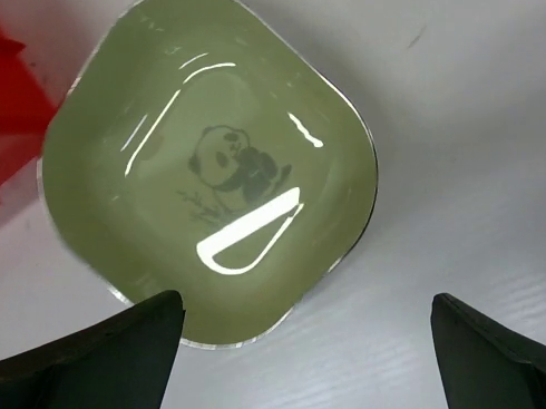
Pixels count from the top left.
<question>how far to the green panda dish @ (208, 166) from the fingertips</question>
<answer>It's 112 mm.</answer>
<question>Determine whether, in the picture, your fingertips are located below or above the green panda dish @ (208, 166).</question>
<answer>The fingertips appear below the green panda dish @ (208, 166) in the picture.</answer>
